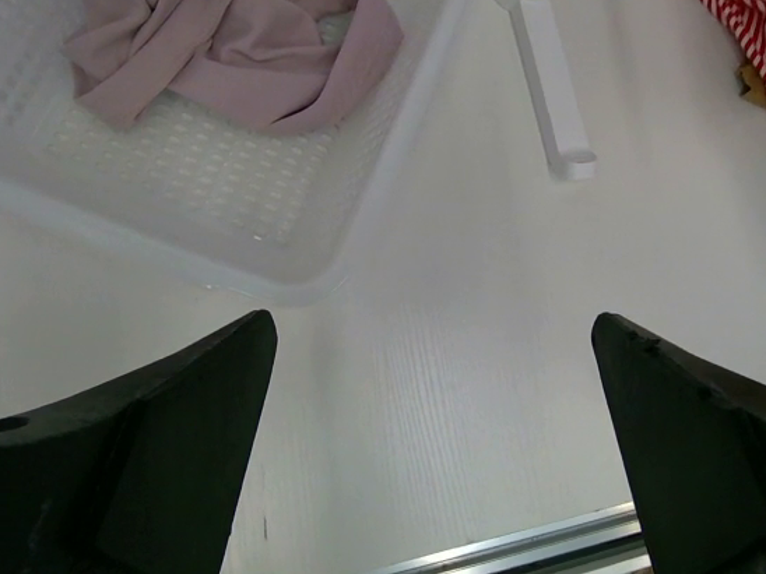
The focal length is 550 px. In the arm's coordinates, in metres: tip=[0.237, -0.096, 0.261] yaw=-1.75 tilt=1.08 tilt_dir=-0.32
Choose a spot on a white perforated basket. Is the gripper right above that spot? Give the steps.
White perforated basket: pixel (262, 215)
Spot straight below the gripper: (352, 343)
Error right in the image ~ -0.068 m
Error up in the image ~ 0.088 m
Image right, in the arm's axes = (cos(yaw), sin(yaw)) = (cos(-1.75), sin(-1.75)) = (-0.178, -0.984)
Image up, in the arm's axes = (-sin(yaw), cos(yaw)) = (0.984, -0.178)
Move = error right * image right + error up * image up = -0.068 * (-0.178, -0.984) + 0.088 * (0.984, -0.178) = (0.099, 0.051) m
Goal = tip + move = (0.237, -0.096) + (0.099, 0.051) = (0.336, -0.045) m
Length of the move = sqrt(0.099**2 + 0.051**2) = 0.111 m
Lined up (within 0.02 m)? 0.111 >= 0.02, so no
